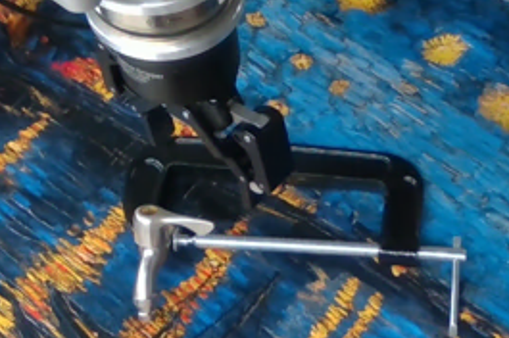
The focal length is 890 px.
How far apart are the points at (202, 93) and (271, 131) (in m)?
0.05
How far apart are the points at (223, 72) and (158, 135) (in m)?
0.14
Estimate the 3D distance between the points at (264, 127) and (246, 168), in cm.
5.1
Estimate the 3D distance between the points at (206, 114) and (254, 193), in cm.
7.4
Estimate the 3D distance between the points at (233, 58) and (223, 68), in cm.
1.0
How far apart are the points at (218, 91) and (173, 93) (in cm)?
2.7
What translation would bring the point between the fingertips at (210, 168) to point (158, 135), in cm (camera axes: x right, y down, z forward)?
-3.8, -2.4, 0.2
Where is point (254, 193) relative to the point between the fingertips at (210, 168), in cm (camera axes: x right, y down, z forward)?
3.7, 2.1, -3.8
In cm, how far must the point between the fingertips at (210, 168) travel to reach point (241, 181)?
5.9
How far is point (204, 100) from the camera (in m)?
0.54
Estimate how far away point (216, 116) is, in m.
0.55
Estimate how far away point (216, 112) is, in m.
0.54
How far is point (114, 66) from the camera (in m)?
0.59
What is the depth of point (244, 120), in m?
0.54
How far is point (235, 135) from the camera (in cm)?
57.9
